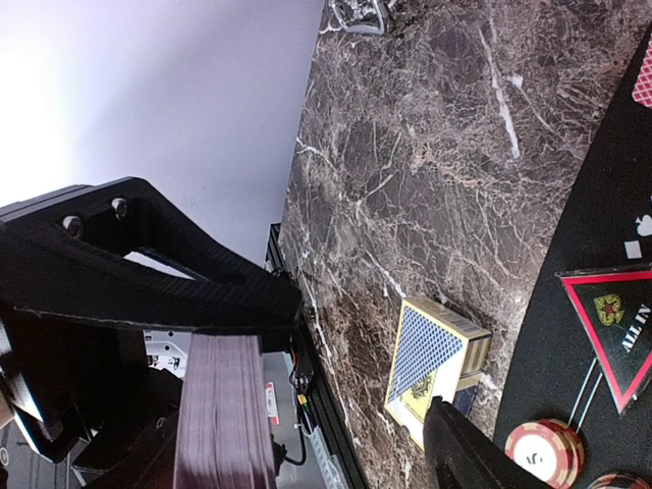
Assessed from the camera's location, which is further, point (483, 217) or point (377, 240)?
point (377, 240)

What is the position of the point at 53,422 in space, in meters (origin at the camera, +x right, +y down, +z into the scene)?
(-0.087, 0.059, 0.083)

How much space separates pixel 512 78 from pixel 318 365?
0.381 metres

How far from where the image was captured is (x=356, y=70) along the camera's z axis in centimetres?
31.8

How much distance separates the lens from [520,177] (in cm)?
15.5

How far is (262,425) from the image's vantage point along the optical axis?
5.4 cm

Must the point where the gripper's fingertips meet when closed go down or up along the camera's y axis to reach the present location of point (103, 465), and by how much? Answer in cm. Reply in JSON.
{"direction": "down", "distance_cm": 2.6}

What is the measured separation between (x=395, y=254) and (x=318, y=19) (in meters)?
0.392

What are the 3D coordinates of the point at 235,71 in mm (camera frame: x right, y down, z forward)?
(-120, -257, 465)

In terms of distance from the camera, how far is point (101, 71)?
15.74 inches

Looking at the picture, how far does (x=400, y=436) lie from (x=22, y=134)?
0.651 m

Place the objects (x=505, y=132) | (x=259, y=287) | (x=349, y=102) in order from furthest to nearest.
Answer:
(x=349, y=102)
(x=505, y=132)
(x=259, y=287)

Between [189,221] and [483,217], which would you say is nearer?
[189,221]

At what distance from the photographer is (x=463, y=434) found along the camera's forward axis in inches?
2.75

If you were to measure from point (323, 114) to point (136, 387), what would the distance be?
1.185 feet

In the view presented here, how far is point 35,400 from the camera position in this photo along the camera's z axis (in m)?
0.075

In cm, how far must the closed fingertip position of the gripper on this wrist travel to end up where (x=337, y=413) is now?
31.3

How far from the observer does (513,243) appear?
161 millimetres

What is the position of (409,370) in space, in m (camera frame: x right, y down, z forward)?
(0.061, 0.082, 0.215)

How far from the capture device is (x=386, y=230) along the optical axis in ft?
0.920

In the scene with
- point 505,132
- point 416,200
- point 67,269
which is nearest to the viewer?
point 67,269

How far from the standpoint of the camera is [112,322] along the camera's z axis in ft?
0.228

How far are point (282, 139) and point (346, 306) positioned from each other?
1.053 feet

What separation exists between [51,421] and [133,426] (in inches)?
1.48

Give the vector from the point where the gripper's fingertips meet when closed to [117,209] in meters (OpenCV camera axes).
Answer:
(-0.061, -0.063, 0.000)

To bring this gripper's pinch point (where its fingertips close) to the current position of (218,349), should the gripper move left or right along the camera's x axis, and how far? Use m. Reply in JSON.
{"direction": "left", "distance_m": 0.022}

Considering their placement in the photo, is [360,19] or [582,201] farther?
[360,19]
